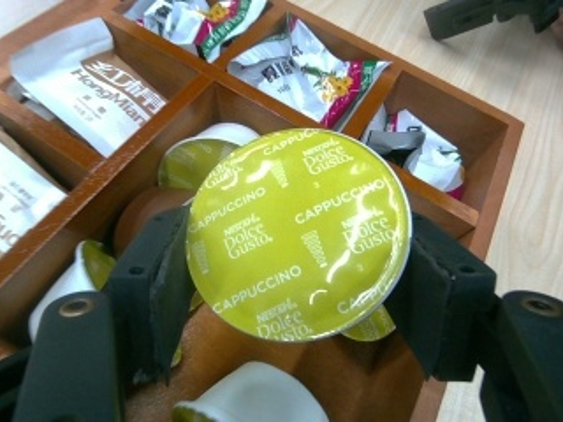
Q: What is the depth value of the wooden box near [491, 132] (mm)? No need to be exact.
A: 186 mm
Q: Is the point at [486, 340] more than 40 mm from where the picture was taken?
A: Yep
Q: What's the 3D distance the point at [489, 204] to the wooden box near [491, 132] (mm)? No need to be exact.
A: 49 mm
